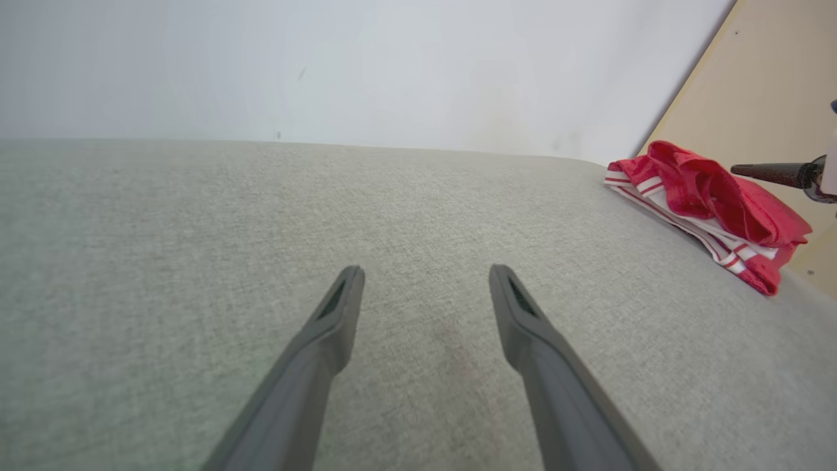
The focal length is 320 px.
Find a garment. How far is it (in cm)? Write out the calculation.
Pixel: (722, 224)
Edge pixels: (690, 233), (730, 174)
Apparent size = sqrt((730 - 690)**2 + (233 - 174)**2) = 71 px
Actual size ~ 5.4 cm
Depth = focal length * actual size / apparent size = 320 * 5.4 / 71 = 24.3 cm
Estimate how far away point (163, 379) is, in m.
0.08
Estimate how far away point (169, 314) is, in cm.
9.0
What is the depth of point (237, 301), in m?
0.10
